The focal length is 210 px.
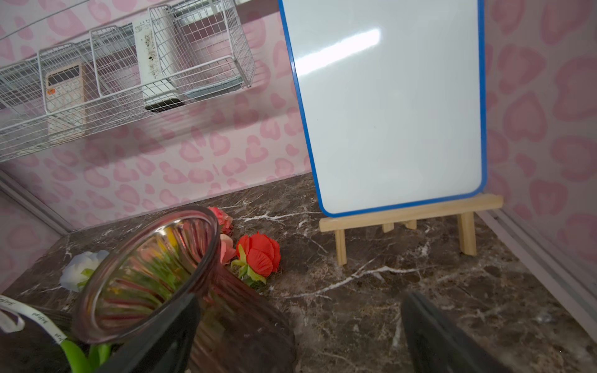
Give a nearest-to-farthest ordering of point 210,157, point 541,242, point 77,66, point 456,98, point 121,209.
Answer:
1. point 456,98
2. point 541,242
3. point 77,66
4. point 210,157
5. point 121,209

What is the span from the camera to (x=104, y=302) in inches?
5.78

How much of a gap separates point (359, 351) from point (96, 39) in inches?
25.68

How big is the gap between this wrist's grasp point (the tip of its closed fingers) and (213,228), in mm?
94

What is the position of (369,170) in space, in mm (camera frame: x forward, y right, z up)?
(295, 104, 21)

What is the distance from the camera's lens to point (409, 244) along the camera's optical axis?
1.108ft

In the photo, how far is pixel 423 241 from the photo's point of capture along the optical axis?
0.335 metres

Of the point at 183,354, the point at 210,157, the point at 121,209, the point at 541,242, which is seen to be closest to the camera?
the point at 183,354

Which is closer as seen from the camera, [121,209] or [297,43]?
[297,43]

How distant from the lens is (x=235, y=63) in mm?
307

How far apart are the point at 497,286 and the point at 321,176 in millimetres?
257

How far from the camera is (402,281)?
0.978ft

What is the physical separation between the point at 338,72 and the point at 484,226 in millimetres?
315

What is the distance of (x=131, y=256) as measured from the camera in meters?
0.172

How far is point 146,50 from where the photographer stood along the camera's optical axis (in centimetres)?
35.2

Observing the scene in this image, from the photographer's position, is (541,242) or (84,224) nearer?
(541,242)

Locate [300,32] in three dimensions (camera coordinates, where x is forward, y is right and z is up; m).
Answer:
(0.266, 0.006, 0.184)

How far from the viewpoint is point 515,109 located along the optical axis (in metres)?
0.346

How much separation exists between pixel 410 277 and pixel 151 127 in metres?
0.646

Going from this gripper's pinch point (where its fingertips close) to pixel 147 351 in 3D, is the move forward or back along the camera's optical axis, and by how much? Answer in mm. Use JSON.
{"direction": "back", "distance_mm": 29}

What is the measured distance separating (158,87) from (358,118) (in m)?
0.308

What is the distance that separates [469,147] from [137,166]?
2.472 ft

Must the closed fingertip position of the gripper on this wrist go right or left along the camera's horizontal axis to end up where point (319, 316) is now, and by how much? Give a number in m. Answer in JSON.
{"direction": "right", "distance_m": 0.033}

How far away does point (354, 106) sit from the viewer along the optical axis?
281 millimetres

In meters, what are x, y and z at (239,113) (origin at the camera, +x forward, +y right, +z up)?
(0.525, -0.142, 0.171)

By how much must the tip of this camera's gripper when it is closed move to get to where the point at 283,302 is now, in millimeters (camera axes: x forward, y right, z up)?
(228, -20, -117)

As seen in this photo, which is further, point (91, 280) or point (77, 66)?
point (77, 66)
